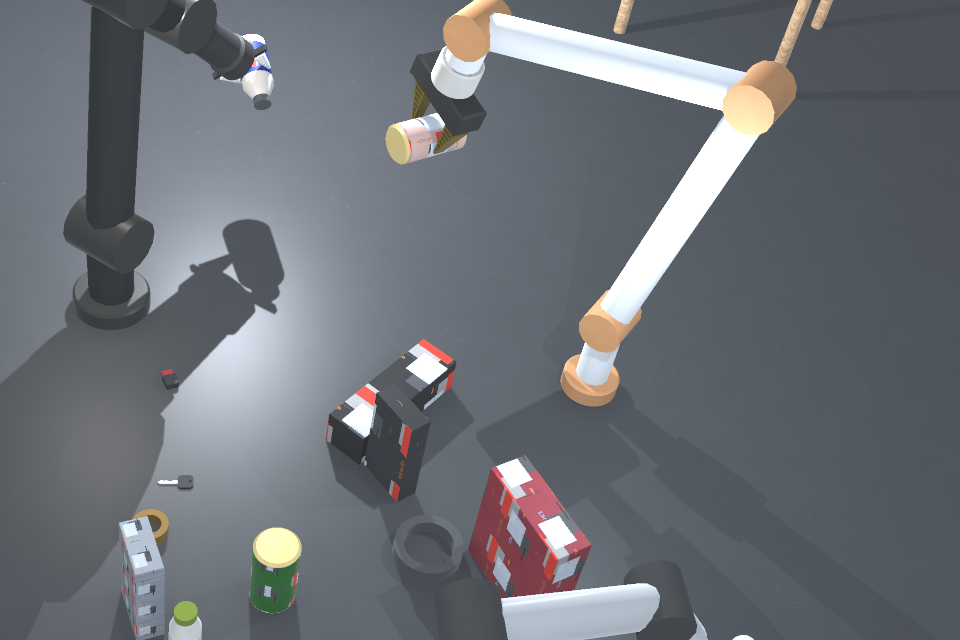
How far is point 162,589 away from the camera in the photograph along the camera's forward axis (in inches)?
68.07

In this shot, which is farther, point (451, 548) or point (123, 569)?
point (451, 548)

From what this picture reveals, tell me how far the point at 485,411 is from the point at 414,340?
0.19 meters

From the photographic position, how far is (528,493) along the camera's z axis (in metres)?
1.83

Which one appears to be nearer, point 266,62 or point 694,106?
point 266,62

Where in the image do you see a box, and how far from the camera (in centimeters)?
(396, 442), 196.0 centimeters

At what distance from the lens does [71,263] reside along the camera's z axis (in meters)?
2.27

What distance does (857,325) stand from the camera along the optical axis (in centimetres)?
250.5

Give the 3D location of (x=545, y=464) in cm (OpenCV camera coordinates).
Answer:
(10.6, 23.4, 213.5)

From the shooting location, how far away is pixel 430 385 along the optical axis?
2.13m

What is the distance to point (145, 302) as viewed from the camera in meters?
2.19

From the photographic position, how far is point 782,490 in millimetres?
2182

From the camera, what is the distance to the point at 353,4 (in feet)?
9.79

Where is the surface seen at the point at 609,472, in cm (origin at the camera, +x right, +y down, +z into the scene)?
(21.1, 24.9, 214.6)

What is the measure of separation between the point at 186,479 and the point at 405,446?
34.2 centimetres

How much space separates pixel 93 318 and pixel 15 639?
0.58 m

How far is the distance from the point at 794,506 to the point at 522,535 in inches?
22.34

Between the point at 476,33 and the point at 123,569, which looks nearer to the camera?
the point at 123,569
